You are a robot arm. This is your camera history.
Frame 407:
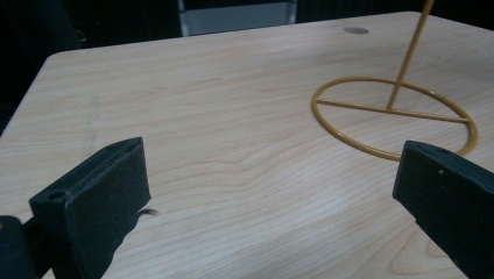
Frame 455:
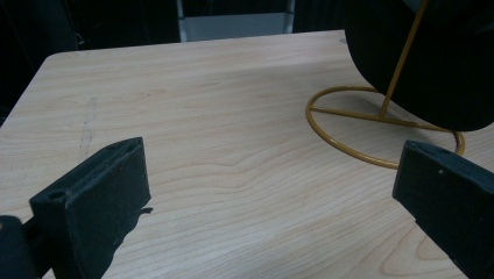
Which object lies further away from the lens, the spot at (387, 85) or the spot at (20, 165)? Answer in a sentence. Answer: The spot at (387, 85) is more distant.
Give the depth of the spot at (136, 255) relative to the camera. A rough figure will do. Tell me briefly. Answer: 15 cm from the camera.
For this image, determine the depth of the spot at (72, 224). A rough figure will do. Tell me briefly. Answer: About 5 cm.
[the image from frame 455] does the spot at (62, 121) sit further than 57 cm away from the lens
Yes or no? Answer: no
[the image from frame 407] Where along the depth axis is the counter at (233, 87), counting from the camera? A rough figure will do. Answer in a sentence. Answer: I'd estimate 32 cm.
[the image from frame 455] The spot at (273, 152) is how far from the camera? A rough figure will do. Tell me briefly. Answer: Somewhere near 23 cm.
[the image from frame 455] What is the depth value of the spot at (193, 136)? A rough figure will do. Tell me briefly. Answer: Maybe 25 cm.
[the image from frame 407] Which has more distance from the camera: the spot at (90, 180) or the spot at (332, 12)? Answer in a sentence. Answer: It would be the spot at (332, 12).
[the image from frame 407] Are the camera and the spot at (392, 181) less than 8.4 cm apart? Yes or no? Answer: no
